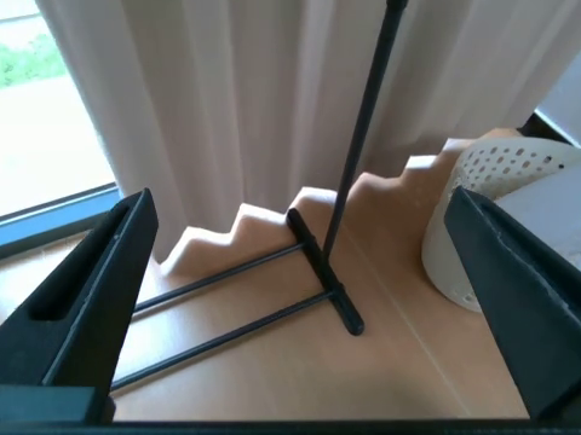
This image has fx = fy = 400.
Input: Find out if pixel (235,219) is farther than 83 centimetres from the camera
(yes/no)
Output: Yes.
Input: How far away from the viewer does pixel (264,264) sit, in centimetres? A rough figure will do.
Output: 112 centimetres.
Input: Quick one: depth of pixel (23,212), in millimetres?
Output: 1072 millimetres.
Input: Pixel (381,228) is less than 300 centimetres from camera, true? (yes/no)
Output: Yes.
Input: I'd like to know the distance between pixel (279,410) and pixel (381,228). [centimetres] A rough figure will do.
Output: 61 centimetres.
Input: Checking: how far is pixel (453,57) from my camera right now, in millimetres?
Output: 992 millimetres.
